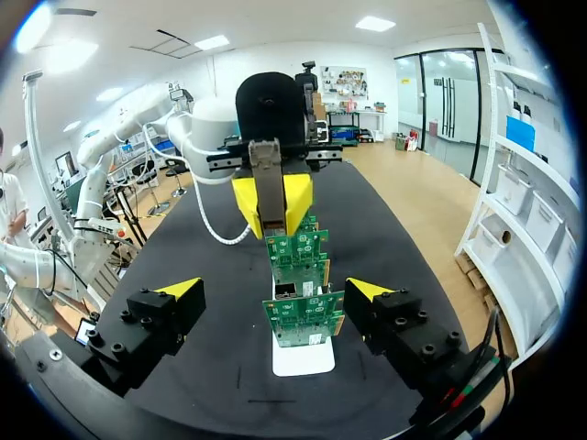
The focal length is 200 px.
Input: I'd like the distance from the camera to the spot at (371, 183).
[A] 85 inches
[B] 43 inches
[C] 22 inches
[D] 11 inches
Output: [A] 85 inches
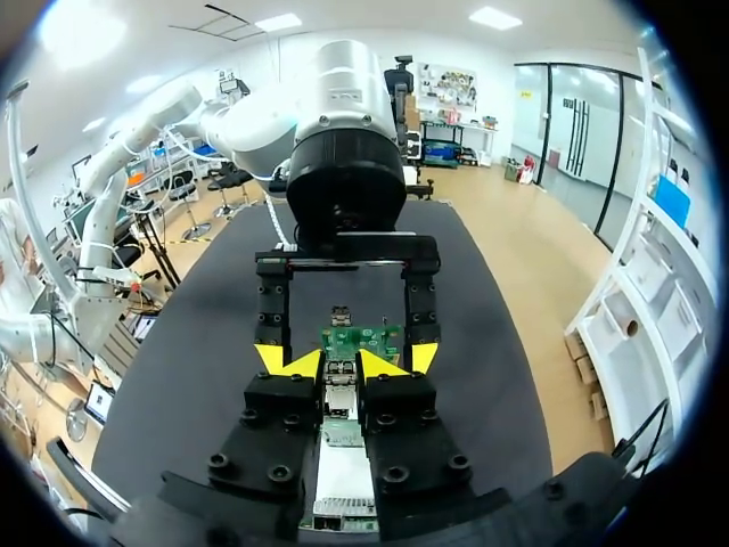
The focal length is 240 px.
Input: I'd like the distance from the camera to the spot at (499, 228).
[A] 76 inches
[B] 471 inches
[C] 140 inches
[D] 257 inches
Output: [A] 76 inches
